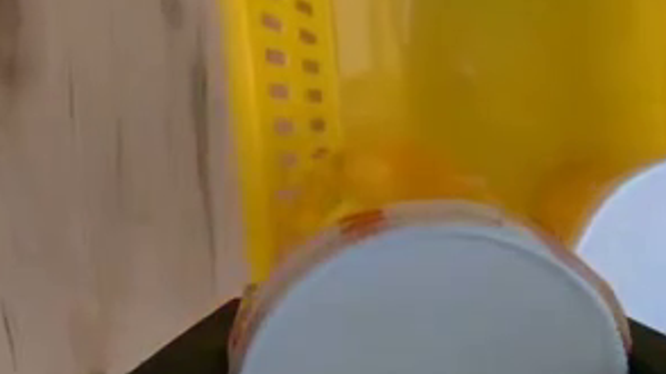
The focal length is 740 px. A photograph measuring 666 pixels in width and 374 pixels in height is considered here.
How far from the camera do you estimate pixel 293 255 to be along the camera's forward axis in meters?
0.084

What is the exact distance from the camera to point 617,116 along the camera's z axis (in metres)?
0.184

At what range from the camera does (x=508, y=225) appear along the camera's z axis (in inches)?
3.16

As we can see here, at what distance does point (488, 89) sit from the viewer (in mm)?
188

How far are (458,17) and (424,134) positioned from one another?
31 mm

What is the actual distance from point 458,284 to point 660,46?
0.132 metres

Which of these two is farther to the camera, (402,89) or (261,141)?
(402,89)

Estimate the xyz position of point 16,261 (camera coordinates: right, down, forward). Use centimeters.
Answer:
(-8.8, 2.1, 20.6)

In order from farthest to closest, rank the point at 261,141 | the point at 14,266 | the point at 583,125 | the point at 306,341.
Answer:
1. the point at 14,266
2. the point at 583,125
3. the point at 261,141
4. the point at 306,341

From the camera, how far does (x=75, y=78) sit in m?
0.201

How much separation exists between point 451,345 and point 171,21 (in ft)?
0.469

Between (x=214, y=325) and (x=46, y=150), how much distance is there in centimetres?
12.7

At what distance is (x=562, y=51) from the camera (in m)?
0.185

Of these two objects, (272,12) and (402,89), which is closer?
(272,12)

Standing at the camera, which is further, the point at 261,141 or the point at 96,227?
the point at 96,227

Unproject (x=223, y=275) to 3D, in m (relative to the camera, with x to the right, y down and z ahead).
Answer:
(-0.030, 0.024, 0.200)

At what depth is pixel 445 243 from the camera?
0.078 metres

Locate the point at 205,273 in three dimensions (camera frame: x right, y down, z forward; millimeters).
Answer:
(-35, 23, 201)

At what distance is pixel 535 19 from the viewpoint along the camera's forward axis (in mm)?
186

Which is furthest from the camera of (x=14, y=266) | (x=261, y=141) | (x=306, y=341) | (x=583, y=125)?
(x=14, y=266)

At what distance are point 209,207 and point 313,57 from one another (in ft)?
0.169

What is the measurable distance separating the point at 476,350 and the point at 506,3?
127mm

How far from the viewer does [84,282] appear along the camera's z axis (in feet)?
0.671
